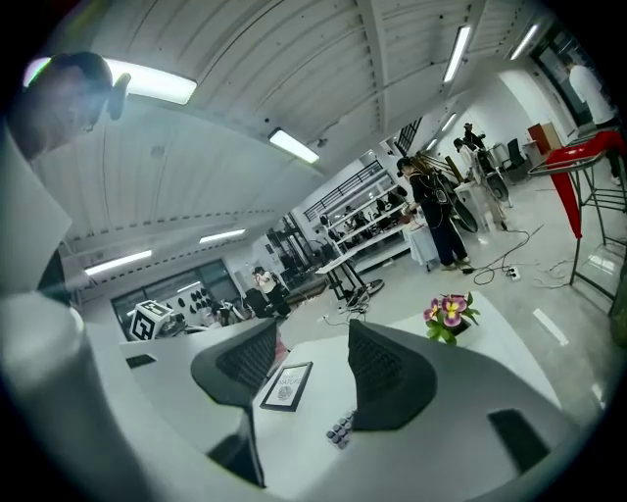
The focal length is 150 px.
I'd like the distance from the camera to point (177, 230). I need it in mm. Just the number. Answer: 2217
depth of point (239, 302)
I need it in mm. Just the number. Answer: 4444
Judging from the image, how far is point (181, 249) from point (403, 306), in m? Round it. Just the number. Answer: 4.83
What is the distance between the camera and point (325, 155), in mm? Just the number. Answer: 3153
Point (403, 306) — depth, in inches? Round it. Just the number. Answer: 64
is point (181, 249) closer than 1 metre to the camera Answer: Nope.
